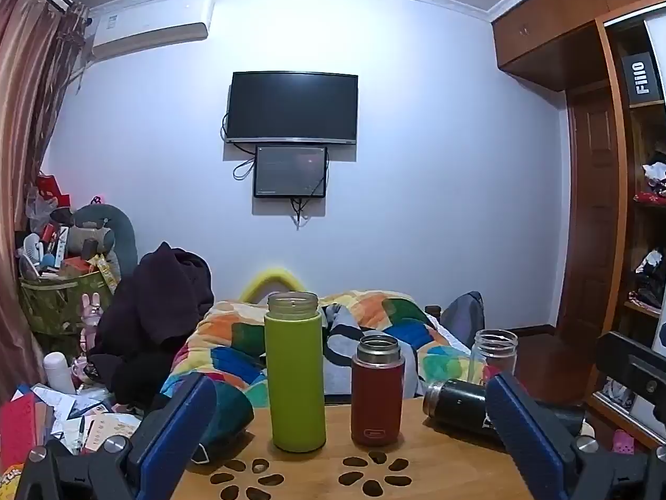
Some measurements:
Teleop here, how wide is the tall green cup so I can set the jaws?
approximately 6.0 cm
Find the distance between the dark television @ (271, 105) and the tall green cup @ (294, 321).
approximately 168.7 cm
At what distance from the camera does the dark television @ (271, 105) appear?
approximately 158.5 cm
